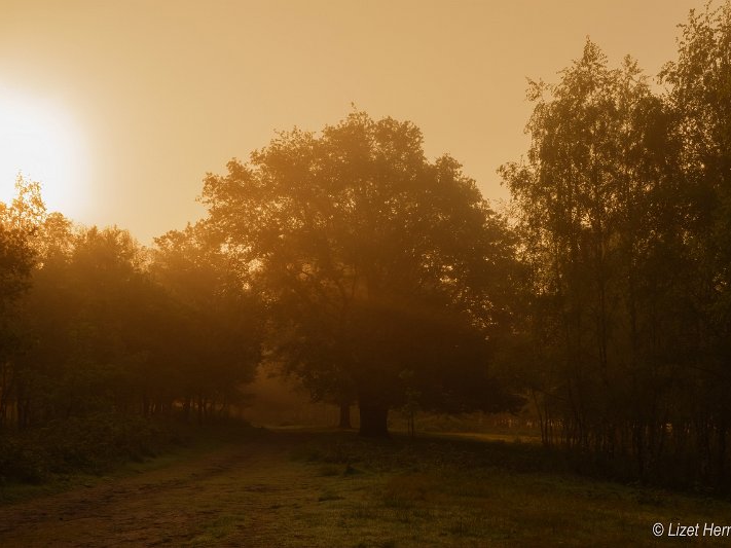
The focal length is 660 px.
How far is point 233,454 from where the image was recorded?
3934 centimetres

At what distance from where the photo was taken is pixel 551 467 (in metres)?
33.6

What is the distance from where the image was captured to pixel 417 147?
5047cm

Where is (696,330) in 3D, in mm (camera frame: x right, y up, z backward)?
(15385, -2627, -30790)

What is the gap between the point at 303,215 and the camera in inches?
1934

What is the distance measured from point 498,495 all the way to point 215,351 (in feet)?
148

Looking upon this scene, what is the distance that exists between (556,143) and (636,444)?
51.6ft

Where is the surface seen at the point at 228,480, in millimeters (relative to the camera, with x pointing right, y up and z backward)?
(-5311, -8023, -25565)

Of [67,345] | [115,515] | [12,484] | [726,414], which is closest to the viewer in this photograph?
[115,515]

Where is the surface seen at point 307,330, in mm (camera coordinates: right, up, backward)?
(-4477, -4392, -51213)

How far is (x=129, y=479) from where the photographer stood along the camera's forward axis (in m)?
24.9

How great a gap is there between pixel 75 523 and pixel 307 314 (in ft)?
118

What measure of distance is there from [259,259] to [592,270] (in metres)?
25.2

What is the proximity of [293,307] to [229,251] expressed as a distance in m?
6.57

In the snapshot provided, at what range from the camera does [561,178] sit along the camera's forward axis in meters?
34.8

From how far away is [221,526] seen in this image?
49.5 ft

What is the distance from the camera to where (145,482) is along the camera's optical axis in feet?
79.4

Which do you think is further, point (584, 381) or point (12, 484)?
point (584, 381)

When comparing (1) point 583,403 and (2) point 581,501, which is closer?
(2) point 581,501

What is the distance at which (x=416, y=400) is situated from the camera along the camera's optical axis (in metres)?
45.9

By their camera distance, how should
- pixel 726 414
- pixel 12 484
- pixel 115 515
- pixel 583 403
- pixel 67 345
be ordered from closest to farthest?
pixel 115 515 → pixel 12 484 → pixel 726 414 → pixel 583 403 → pixel 67 345

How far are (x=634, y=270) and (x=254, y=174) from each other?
28.7 metres

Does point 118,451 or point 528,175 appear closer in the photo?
point 118,451
